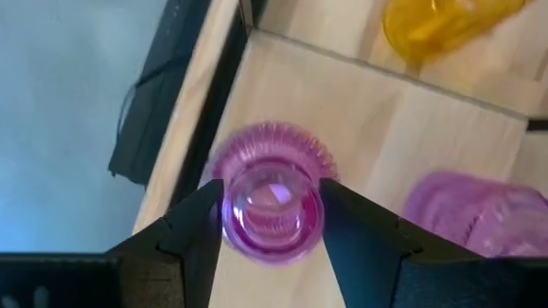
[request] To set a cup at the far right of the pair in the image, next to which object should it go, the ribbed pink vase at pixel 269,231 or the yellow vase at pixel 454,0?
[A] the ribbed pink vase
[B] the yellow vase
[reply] B
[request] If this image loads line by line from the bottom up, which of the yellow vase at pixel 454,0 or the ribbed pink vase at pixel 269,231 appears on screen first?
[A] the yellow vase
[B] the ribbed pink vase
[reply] B
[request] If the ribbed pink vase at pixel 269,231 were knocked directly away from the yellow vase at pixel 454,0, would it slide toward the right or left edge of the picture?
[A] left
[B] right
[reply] A
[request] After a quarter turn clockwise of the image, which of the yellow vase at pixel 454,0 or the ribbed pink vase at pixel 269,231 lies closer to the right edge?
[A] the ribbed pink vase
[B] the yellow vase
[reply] B
